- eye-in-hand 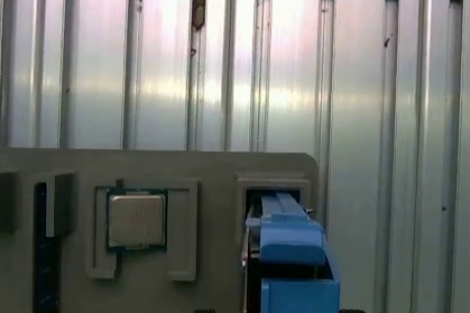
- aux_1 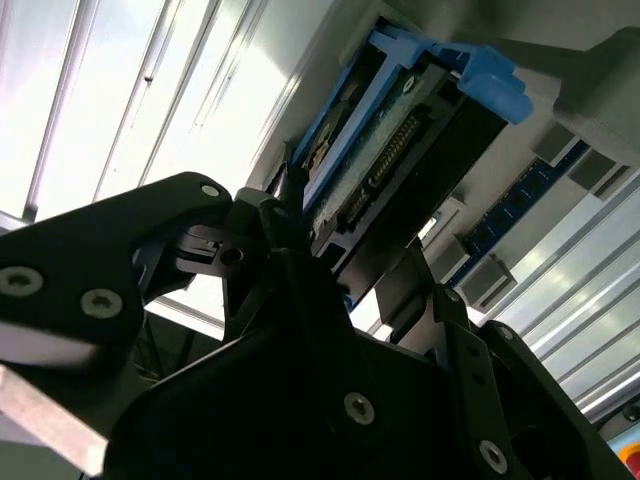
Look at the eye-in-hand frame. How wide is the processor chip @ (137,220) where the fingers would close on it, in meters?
About 0.033 meters.
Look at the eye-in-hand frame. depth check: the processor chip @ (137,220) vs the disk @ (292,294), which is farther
The processor chip.
